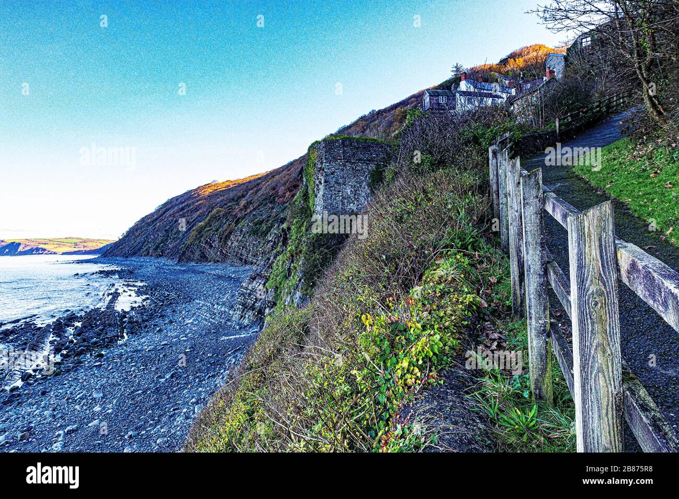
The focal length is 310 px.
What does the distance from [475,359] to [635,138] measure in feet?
38.1

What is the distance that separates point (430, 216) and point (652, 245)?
144 inches

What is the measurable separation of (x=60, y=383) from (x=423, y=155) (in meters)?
14.7

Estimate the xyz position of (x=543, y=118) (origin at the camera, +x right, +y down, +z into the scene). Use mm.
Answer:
(11131, -7140, 16984)

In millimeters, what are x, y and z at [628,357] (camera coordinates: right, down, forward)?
(2633, 984, 2840)

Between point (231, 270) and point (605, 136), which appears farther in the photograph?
point (231, 270)

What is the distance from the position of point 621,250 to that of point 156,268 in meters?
48.8

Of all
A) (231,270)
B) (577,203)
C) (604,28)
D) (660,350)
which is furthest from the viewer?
(231,270)

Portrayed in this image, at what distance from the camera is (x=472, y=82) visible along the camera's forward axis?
116 ft

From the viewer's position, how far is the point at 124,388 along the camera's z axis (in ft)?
33.2

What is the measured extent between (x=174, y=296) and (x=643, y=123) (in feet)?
91.5

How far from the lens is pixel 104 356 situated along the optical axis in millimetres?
13000

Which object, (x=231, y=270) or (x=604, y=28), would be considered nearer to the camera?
(x=604, y=28)

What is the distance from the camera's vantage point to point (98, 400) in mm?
9555

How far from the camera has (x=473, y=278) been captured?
4.59 metres

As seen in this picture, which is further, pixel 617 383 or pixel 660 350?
pixel 660 350

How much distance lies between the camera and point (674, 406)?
6.98 feet

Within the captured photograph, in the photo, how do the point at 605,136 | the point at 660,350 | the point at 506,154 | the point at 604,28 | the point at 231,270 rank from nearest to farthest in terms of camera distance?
the point at 660,350, the point at 506,154, the point at 604,28, the point at 605,136, the point at 231,270

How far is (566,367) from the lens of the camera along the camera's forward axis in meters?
2.15

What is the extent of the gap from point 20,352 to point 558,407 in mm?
19839

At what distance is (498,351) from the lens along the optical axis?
11.3 ft

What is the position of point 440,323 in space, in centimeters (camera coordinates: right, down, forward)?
(121, 89, 374)
